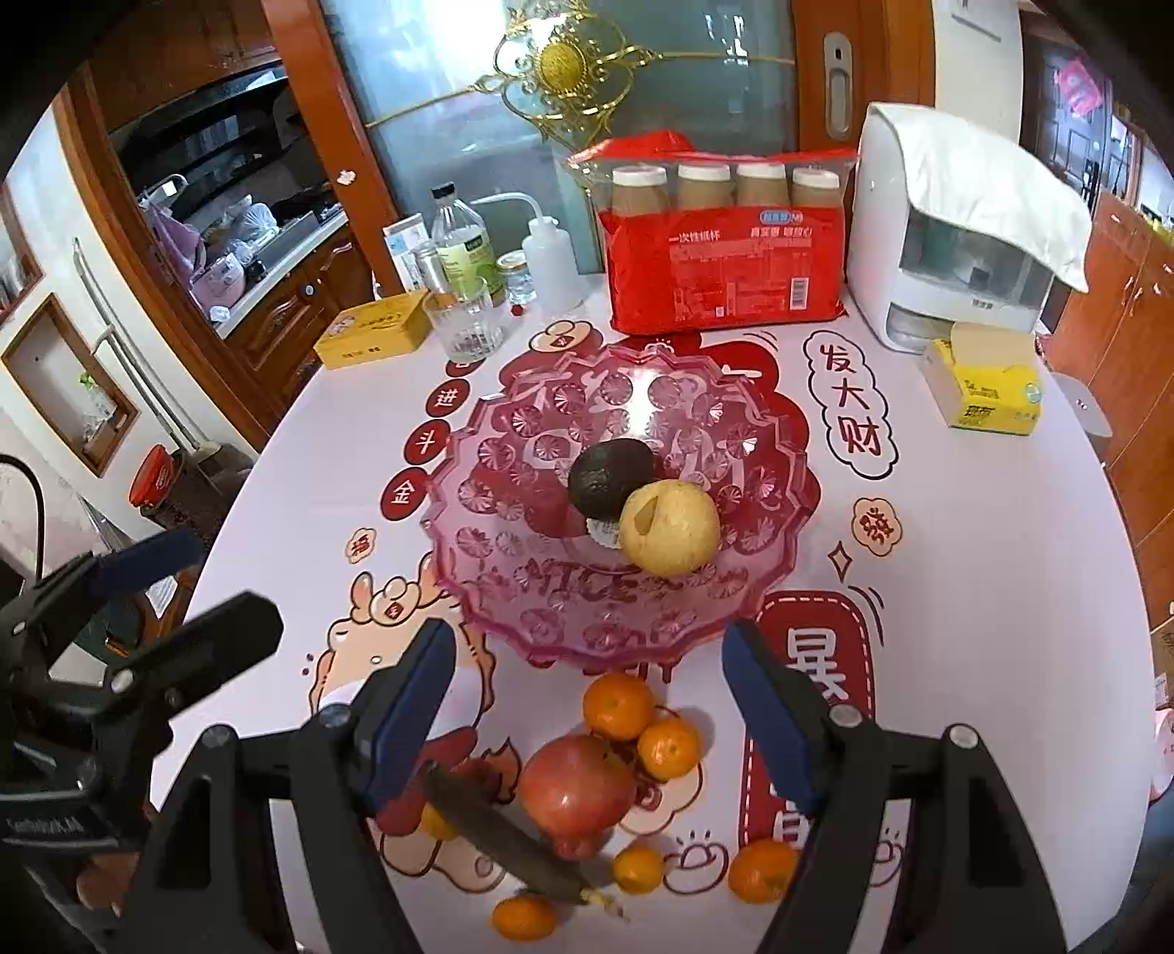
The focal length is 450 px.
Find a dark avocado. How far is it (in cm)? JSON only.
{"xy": [605, 475], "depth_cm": 32.9}
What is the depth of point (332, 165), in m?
0.457
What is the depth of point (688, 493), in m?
0.287
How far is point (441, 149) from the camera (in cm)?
47.4
